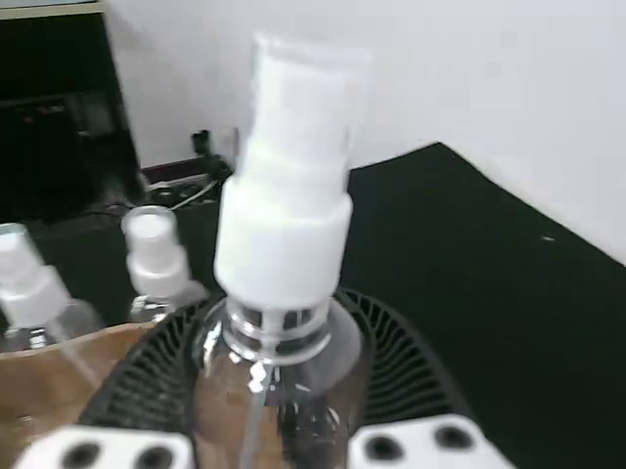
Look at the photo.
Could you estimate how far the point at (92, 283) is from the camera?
about 34 centimetres
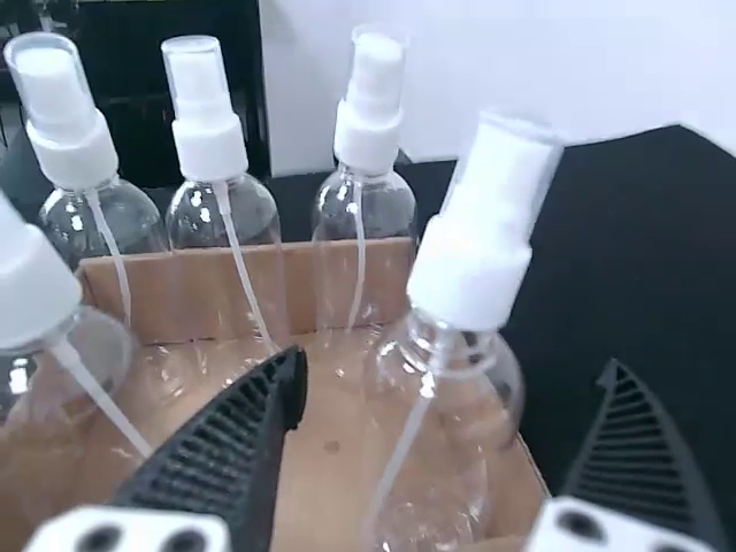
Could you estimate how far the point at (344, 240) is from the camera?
about 20 centimetres
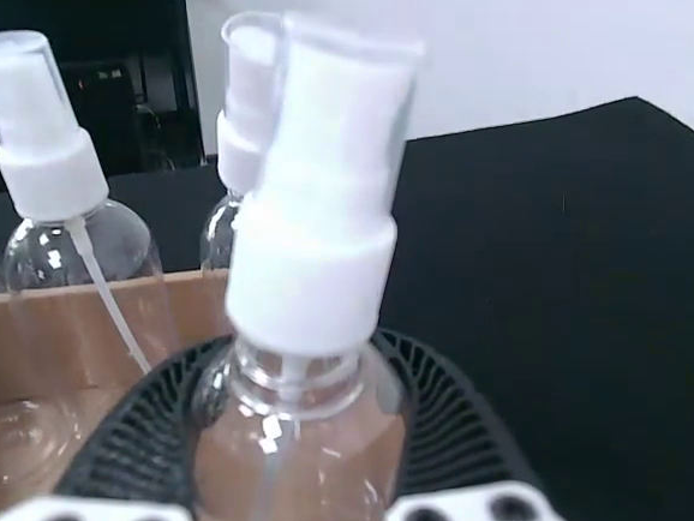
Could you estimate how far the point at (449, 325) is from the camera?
about 25 centimetres
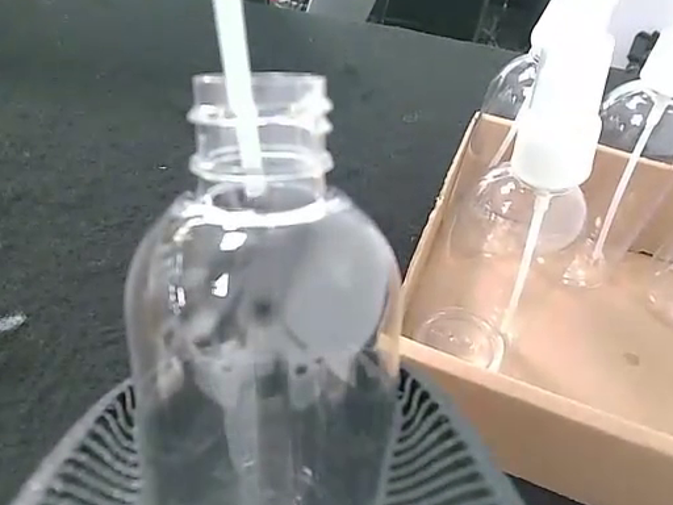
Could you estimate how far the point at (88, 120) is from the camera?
about 33 centimetres
